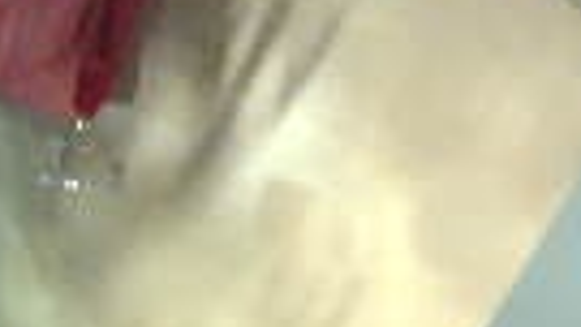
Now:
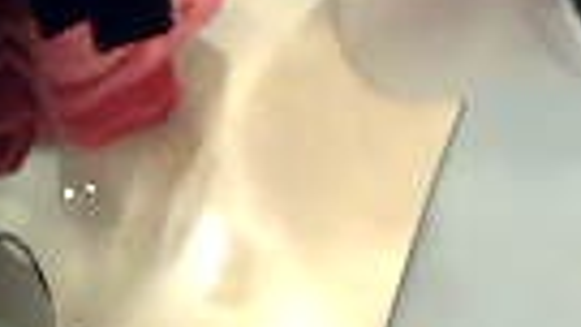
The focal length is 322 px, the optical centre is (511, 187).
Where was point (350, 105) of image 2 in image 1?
[534, 12]
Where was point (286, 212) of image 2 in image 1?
[415, 170]
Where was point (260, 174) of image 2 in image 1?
[381, 108]
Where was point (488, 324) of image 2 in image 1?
[562, 264]
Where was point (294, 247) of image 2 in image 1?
[419, 218]
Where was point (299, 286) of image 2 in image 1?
[416, 266]
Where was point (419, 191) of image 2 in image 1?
out of view
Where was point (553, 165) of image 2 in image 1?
out of view
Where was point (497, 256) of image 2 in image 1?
out of view
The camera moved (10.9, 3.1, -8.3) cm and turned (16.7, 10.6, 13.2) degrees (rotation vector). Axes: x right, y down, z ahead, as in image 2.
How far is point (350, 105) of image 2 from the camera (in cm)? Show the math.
In image 1: (534, 12)
Lens distortion: too large to triangulate
Depth ≈ 26.9 cm
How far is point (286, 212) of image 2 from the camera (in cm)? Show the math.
In image 1: (415, 170)
Lens distortion: too large to triangulate
Depth ≈ 22.9 cm
